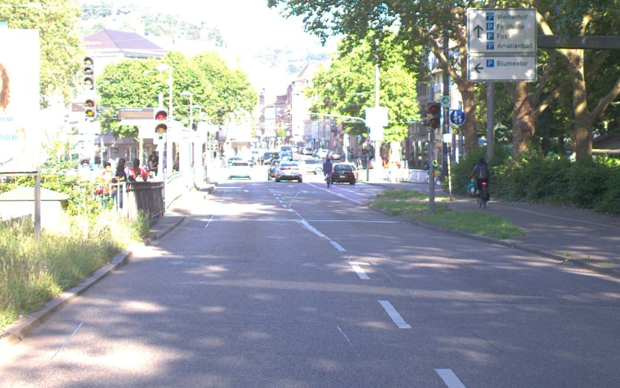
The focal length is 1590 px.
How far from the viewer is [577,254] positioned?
24896 mm

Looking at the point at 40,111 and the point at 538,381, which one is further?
the point at 40,111

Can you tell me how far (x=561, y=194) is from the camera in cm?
5131

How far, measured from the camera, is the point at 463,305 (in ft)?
56.8

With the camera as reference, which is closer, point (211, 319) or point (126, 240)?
point (211, 319)

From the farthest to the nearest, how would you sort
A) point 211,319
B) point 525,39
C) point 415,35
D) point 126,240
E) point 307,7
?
point 415,35 → point 307,7 → point 525,39 → point 126,240 → point 211,319

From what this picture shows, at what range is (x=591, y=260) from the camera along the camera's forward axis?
77.9ft

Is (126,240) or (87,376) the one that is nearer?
(87,376)

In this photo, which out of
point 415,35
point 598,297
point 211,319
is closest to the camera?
point 211,319

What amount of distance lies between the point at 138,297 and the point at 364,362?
5.92 m

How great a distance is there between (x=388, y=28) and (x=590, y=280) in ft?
152

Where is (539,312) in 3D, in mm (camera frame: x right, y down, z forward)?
(2403, 1224, 16632)

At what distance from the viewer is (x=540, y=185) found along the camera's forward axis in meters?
55.0

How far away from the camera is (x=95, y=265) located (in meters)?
19.8

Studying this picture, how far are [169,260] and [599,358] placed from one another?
1188cm

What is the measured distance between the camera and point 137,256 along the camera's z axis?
2329 cm

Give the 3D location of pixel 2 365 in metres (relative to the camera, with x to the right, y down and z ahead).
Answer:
(-2.31, 1.28, 11.95)

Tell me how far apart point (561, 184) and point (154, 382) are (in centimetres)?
4128

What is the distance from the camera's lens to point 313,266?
2261 cm

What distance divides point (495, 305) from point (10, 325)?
234 inches

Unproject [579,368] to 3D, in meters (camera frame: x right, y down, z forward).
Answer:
(2.01, 1.30, 11.90)

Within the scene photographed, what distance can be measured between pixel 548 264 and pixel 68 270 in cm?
850

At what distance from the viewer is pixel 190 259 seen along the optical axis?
23700mm
